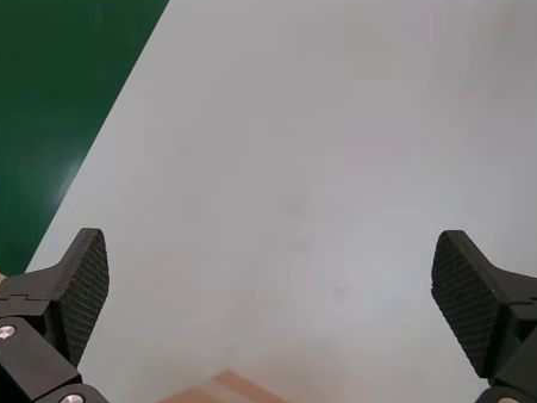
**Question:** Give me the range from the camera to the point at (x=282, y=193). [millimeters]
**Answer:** 512

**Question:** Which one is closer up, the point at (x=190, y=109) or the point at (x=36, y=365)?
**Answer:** point at (x=36, y=365)

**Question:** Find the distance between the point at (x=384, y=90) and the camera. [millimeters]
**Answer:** 533

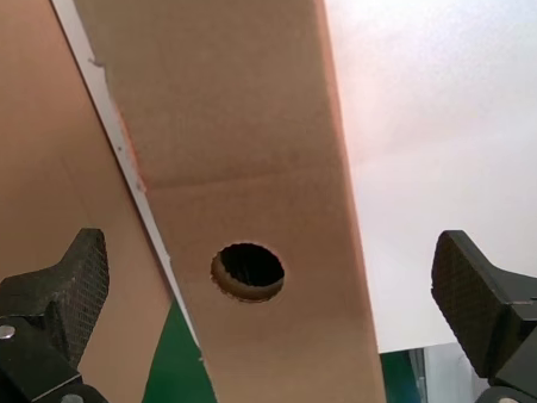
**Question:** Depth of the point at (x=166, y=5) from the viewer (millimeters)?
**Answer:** 114

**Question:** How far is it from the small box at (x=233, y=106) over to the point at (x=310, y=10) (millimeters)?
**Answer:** 28

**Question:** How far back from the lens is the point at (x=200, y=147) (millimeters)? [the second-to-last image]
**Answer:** 517

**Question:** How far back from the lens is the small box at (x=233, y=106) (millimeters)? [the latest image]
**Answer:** 125

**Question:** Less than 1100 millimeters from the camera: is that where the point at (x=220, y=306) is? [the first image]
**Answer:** Yes

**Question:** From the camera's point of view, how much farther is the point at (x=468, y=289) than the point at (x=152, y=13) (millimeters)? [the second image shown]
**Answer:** 24

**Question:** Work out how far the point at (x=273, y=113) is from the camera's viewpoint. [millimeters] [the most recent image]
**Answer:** 125

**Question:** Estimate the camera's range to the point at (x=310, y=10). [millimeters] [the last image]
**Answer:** 112

